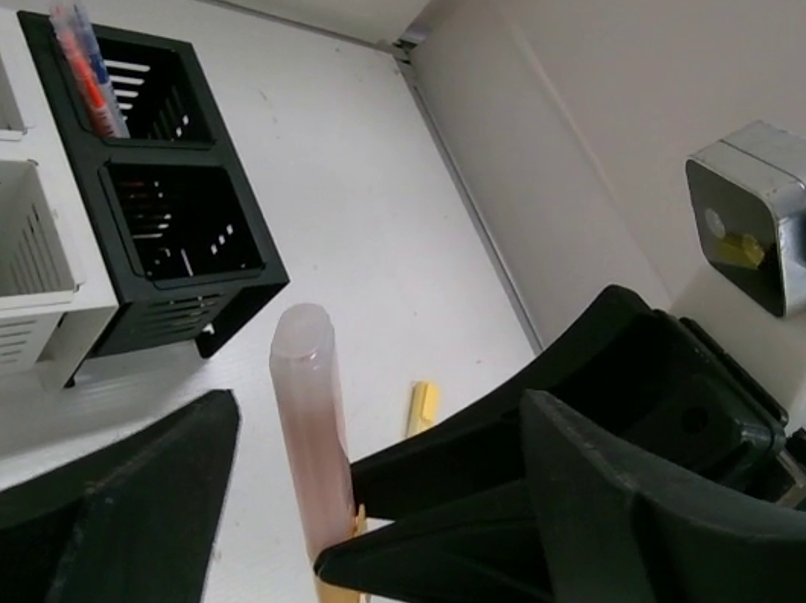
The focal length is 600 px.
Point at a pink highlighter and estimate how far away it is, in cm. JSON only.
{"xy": [303, 366], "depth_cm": 13.2}
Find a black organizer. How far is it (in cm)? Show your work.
Position in the image: (192, 258)
Opposite edges: (128, 32), (197, 348)
Apparent size = √((197 − 128)² + (348 − 32)²) = 323 px
Real size ≈ 22.1 cm
Distance from the camera = focal length × real size ÷ apparent size = 600 × 22.1 ÷ 323 = 41.1 cm
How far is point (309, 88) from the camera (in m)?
0.688
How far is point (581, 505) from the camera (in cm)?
10.1
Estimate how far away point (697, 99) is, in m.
0.656
